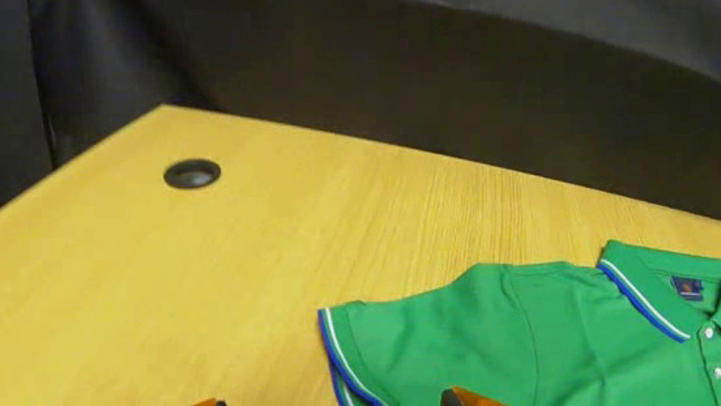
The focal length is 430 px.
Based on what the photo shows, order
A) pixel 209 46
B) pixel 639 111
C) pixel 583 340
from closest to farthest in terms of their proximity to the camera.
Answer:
pixel 583 340 → pixel 639 111 → pixel 209 46

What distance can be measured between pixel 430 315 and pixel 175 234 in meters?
0.21

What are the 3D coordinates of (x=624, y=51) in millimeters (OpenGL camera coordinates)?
(259, 163, -322)

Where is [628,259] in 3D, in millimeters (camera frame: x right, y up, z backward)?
(240, -57, -315)

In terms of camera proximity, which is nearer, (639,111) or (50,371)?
(50,371)

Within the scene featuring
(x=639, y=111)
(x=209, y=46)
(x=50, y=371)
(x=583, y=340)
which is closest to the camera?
(x=50, y=371)

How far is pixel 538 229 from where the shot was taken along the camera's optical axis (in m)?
0.37

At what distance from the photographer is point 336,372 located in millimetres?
216

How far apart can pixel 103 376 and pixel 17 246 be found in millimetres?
178

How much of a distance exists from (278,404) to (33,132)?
0.67 metres

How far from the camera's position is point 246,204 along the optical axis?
36.0 cm

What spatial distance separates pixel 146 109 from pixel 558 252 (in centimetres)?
54.9

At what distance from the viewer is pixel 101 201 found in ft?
1.11

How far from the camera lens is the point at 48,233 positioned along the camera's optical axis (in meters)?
0.29

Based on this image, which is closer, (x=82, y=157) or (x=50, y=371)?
(x=50, y=371)

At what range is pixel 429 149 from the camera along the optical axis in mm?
466

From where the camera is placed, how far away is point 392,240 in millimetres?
337

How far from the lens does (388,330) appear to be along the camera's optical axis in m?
0.24

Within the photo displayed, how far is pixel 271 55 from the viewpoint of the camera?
435 mm

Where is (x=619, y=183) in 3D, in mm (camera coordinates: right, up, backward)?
(301, 24, -419)

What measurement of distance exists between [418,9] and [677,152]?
0.33 metres

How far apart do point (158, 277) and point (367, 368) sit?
0.544 ft

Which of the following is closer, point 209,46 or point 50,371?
point 50,371
